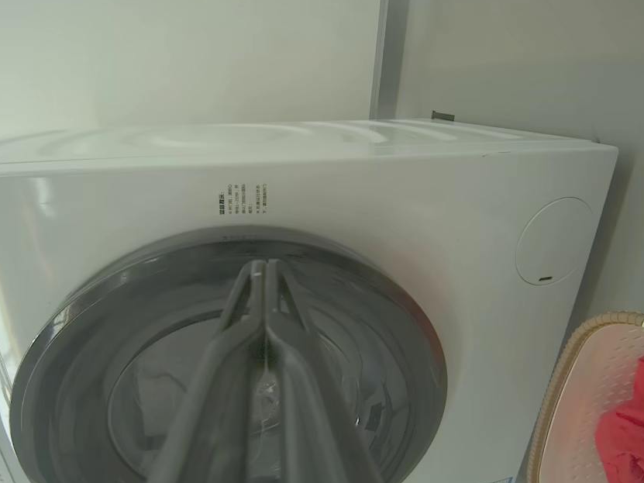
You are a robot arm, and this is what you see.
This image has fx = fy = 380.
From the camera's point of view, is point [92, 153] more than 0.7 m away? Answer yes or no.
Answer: No
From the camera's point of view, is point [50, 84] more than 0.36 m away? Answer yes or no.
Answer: Yes
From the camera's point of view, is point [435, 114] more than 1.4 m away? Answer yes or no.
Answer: No
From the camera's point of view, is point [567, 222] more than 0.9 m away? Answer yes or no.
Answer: No
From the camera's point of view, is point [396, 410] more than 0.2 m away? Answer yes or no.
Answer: Yes
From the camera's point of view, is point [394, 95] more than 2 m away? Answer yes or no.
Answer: No
